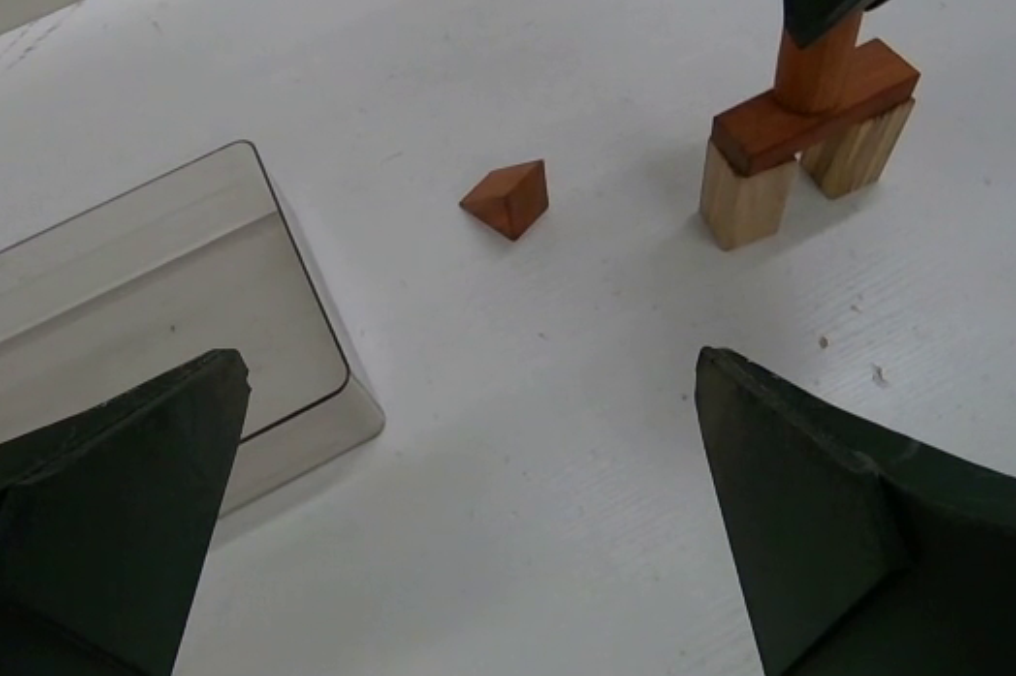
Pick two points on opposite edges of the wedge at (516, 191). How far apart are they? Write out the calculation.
Physical size ≈ 4.4 cm
Opposite edges: (485, 223), (543, 165)
Size in pixels = √((543 - 485)² + (223 - 165)²) = 82 px
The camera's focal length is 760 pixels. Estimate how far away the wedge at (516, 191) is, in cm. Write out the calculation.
Distance from the camera = focal length × physical size / size in pixels = 760 × 4.4 / 82 = 40.8 cm
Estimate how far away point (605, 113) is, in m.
0.441
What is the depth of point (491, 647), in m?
0.310
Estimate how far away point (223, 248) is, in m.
0.429
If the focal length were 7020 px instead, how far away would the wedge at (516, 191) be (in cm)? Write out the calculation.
Distance from the camera = focal length × physical size / size in pixels = 7020 × 4.4 / 82 = 376.7 cm
